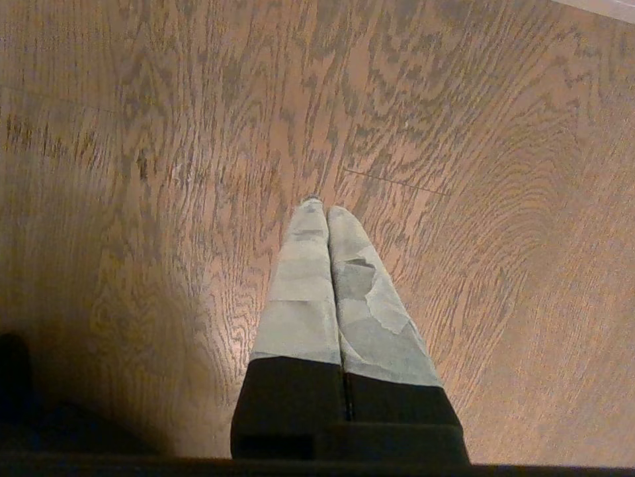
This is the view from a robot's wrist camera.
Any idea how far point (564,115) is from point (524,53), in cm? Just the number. 8.1
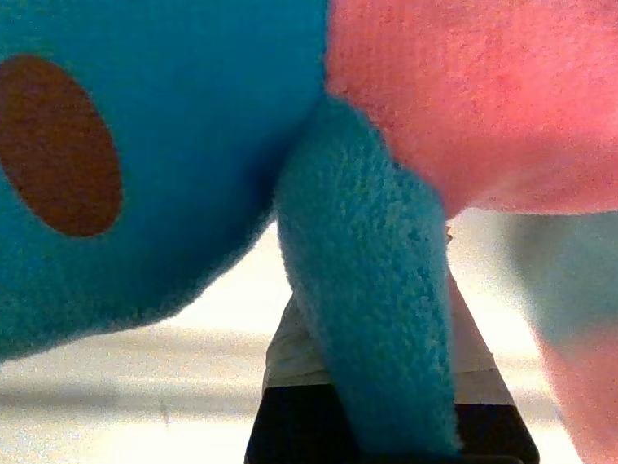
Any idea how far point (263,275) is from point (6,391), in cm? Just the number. 10.1
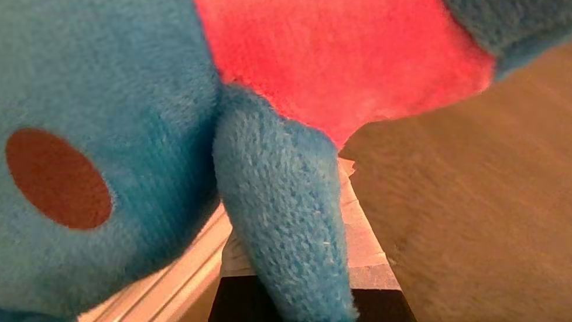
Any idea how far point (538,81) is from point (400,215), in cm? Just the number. 72.4
